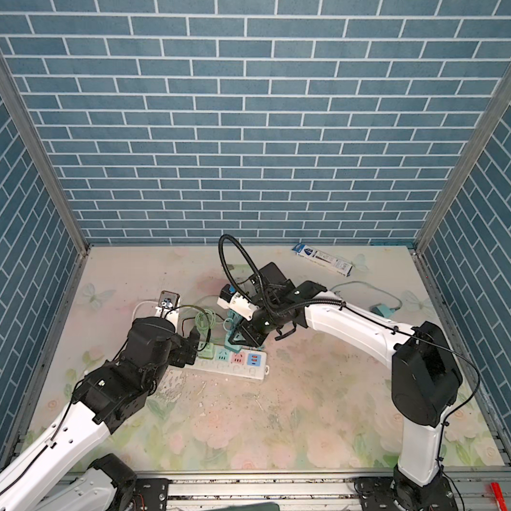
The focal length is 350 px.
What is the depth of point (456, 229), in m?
1.08
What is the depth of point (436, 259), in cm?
120.6
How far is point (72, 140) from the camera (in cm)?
97.9
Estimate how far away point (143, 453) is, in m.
0.81
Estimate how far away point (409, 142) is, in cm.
98.9
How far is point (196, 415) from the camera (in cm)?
86.9
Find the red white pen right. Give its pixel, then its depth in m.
(495, 487), 0.760 m
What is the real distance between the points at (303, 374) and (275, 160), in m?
0.61
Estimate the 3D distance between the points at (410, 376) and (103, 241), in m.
1.09
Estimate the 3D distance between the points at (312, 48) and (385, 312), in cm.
71.5
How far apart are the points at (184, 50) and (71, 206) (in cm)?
60.4
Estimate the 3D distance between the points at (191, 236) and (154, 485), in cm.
77.4
